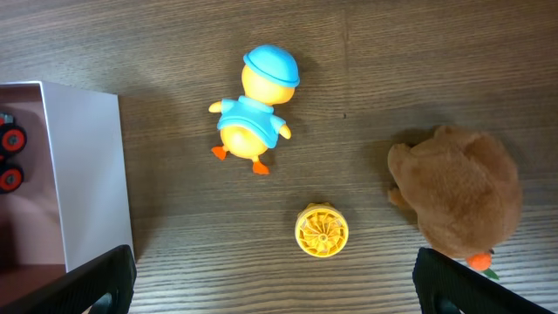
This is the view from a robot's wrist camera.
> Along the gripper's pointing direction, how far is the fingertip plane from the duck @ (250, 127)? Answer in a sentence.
The remaining forward travel before the fingers are even with the duck @ (250, 127) is 16.0 centimeters.
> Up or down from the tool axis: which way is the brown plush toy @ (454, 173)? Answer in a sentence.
For pointing at the brown plush toy @ (454, 173), the required vertical shift in the gripper's own frame is down.
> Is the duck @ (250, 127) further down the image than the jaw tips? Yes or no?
No.
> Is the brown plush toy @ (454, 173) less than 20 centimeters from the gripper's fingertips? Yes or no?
yes
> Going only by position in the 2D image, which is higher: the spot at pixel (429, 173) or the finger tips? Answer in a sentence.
The spot at pixel (429, 173) is higher in the 2D image.
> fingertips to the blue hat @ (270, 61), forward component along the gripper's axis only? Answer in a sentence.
The remaining forward travel before the fingers are even with the blue hat @ (270, 61) is 18.0 centimeters.
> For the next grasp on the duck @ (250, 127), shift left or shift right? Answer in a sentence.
Relative to the end effector, the duck @ (250, 127) falls on the left.
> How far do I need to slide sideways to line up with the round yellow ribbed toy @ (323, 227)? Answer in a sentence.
The lateral move that lines the hand up with the round yellow ribbed toy @ (323, 227) is 4.3 centimeters right.
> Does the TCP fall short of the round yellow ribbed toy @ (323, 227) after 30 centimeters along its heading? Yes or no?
no
